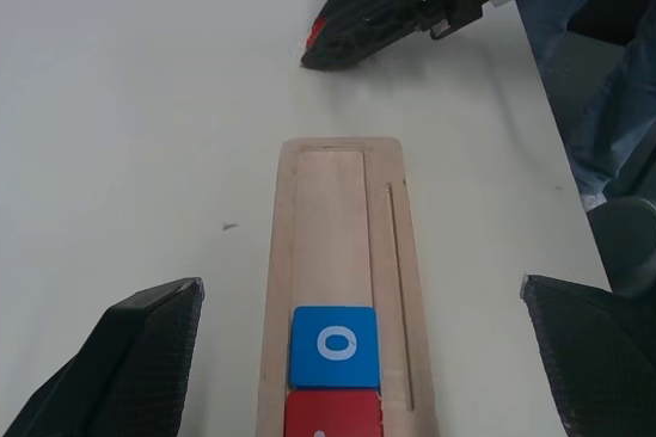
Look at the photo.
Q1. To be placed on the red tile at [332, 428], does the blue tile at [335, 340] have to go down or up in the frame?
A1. down

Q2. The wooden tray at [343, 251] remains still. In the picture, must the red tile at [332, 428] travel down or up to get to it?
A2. up

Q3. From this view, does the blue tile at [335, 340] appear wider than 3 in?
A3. No.

